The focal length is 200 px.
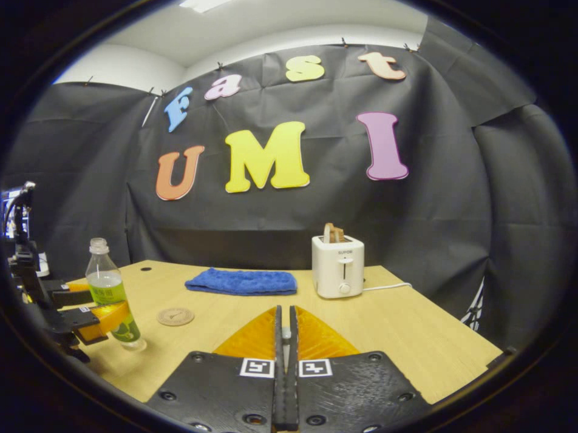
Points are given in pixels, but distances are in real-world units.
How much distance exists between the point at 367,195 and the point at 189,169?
80.0 centimetres

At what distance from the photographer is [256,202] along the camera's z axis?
29.41 inches

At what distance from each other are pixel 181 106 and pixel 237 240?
1.064 m

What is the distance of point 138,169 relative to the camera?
89.7cm

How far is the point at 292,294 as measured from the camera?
0.525 m

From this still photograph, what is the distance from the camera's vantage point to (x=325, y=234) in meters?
0.632

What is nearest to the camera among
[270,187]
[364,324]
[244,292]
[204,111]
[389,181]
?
[364,324]

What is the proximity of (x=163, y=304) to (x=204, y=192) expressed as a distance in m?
0.558

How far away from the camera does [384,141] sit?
2.037 ft

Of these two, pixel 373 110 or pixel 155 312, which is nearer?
pixel 155 312

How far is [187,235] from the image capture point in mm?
787

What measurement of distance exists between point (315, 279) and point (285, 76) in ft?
3.638

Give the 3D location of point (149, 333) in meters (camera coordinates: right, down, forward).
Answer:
(-0.289, 0.271, 0.251)

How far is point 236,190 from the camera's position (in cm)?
76.7

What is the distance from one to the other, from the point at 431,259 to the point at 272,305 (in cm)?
60.9

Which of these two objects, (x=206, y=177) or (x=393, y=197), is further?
(x=206, y=177)

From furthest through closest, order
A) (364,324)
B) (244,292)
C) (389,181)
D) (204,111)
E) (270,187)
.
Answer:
(204,111) > (270,187) > (389,181) > (244,292) > (364,324)

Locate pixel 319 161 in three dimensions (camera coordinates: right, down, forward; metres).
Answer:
(0.115, -0.240, 0.712)

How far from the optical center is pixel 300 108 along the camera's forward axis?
75.6cm

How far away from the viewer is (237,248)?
2.454 ft

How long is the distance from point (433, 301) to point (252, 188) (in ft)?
3.010

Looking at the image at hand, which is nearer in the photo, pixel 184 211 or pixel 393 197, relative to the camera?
pixel 393 197

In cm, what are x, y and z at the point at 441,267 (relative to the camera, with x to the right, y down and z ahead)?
(58.8, 22.0, 55.9)
